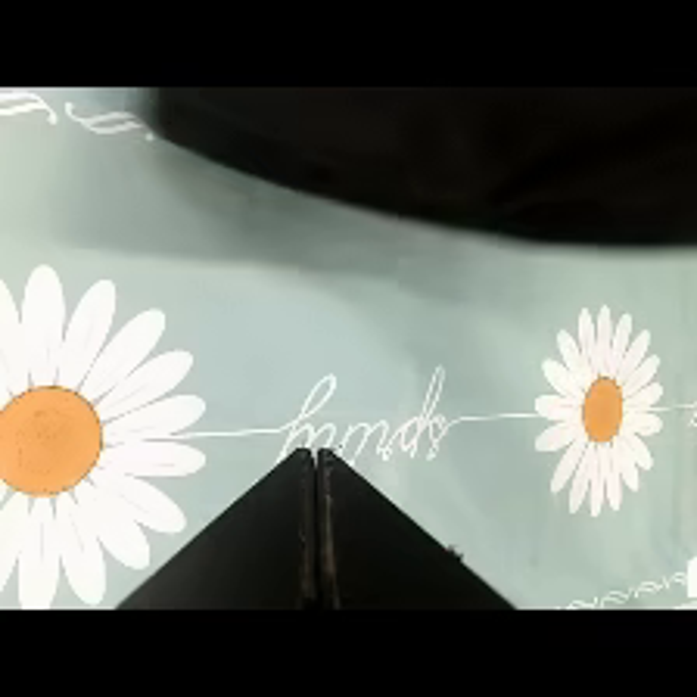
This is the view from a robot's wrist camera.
How far away does the spot at pixel x=163, y=343 sit from the point where this was shot in mm? Digits only.
Answer:
283
Camera-to-spot at pixel x=542, y=294 range in mm? Digits only.
Answer:
404
Quick one: depth of the spot at pixel x=462, y=418 in mm? Digits only.
Answer:
371
Please tell me the depth of the spot at pixel x=191, y=359 as seen from the camera. Use mm. Digits only.
Answer:
290
Q: distance between the spot at pixel x=322, y=322 and the spot at pixel x=542, y=294 in mm? Digits only.
Answer:
145
How far is the spot at pixel x=462, y=418 to the spot at pixel x=191, y=359 in mm? Digits only.
Answer:
148
How far is the spot at pixel x=163, y=343 located from the spot at pixel x=113, y=462 in mm? Digits only.
Answer:
47
Give the depth of the spot at pixel x=113, y=462 relative to the camera. Use mm. Digits only.
Answer:
273
